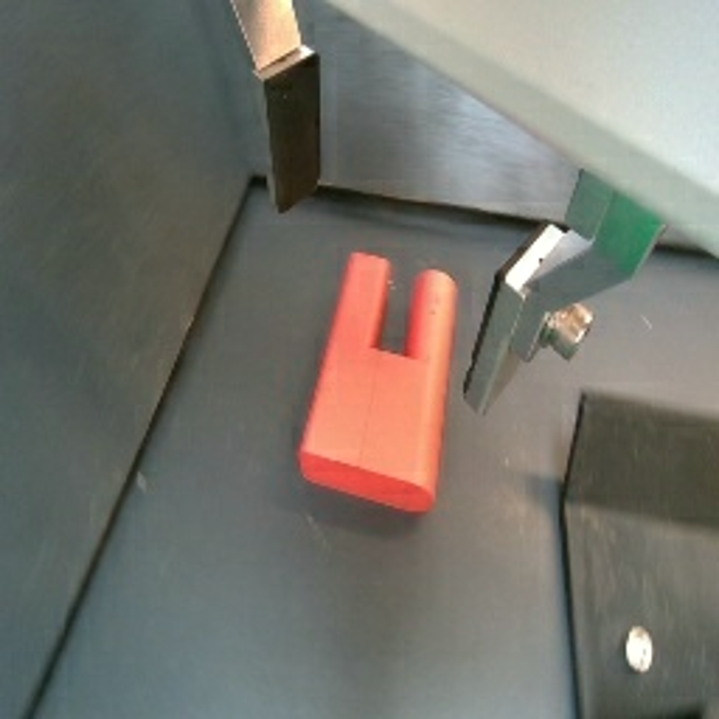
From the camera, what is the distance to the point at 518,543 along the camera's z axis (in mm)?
203

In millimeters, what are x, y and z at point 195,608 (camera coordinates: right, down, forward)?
(-68, 80, 190)

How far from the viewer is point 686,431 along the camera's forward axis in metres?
0.19

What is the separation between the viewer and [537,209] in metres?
0.29

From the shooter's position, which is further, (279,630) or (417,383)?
(417,383)

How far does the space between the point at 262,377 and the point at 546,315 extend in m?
0.17

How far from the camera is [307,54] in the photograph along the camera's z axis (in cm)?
14.7

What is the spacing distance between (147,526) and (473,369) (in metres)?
0.16

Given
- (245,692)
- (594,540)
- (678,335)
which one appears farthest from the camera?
(678,335)

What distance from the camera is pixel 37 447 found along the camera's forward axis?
183mm

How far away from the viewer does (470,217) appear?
300 mm

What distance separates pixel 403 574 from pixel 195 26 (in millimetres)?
292

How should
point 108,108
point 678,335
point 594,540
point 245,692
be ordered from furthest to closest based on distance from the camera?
point 678,335 > point 108,108 > point 594,540 > point 245,692

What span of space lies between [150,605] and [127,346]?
94mm

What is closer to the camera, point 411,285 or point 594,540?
point 594,540

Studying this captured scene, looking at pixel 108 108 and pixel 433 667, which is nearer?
pixel 433 667

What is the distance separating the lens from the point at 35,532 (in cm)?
17.7

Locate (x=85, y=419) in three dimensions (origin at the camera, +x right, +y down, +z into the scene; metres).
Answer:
(-0.121, 0.020, 0.199)

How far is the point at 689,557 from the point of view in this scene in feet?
0.63

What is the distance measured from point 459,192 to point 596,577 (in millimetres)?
190

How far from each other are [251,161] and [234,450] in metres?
0.17

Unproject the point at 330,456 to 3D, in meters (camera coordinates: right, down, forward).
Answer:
(-0.009, 0.031, 0.196)

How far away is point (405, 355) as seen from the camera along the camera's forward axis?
22.9 centimetres
